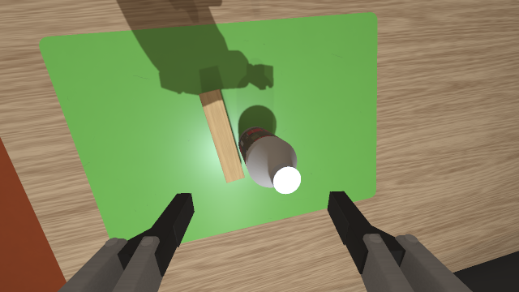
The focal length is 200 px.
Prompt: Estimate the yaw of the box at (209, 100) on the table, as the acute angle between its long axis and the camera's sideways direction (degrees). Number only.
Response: 76

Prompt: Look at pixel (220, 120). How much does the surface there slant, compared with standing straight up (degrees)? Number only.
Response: 90

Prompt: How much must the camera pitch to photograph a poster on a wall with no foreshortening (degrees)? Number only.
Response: 74

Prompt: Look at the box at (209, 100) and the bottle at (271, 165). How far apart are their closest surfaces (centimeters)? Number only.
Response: 0.5

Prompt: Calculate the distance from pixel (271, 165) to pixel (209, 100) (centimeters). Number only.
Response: 14.8

